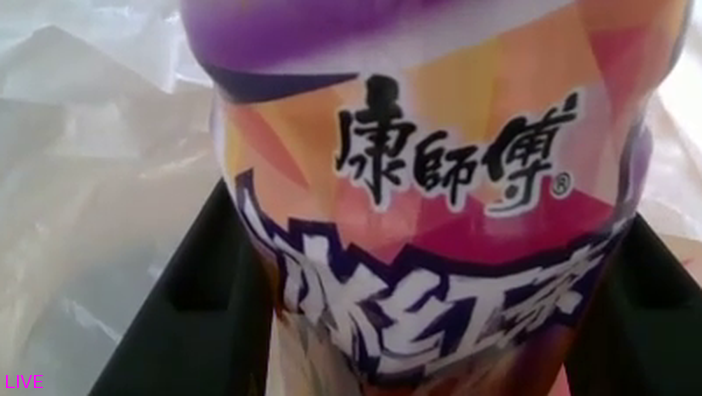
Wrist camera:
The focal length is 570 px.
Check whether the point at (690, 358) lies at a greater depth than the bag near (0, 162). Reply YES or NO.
NO
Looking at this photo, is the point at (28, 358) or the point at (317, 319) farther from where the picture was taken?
The point at (28, 358), I'd say.
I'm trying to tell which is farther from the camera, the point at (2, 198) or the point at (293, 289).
That's the point at (2, 198).
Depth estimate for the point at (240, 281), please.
Approximately 8.6 cm.
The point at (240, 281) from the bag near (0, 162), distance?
Approximately 6.2 cm.
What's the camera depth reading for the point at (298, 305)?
8.3 cm, roughly.
